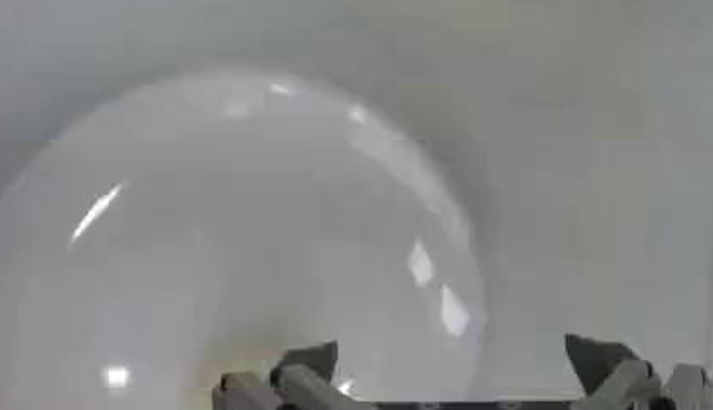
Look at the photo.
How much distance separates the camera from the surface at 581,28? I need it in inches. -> 17.4
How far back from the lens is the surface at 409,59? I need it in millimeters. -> 412
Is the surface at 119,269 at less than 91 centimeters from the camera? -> yep
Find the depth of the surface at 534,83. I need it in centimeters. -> 43.2
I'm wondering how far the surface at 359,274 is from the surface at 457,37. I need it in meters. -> 0.191
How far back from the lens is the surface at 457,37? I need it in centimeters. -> 41.9
